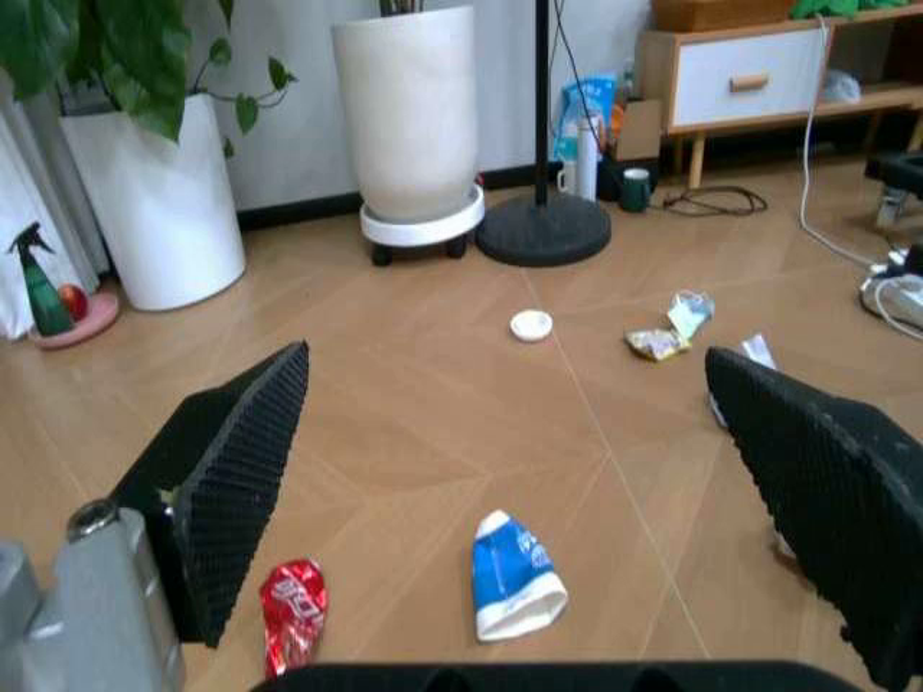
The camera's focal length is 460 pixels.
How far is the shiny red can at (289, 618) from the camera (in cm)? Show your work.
Physical size ≈ 7.3 cm
Edge pixels: (265, 620), (325, 616)
Apparent size = √((325 − 265)² + (620 − 616)²) = 60 px
Depth = focal length × physical size ÷ apparent size = 460 × 7.3 ÷ 60 = 56.0 cm
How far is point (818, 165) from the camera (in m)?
1.701
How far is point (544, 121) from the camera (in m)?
1.349
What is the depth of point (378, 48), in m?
1.152
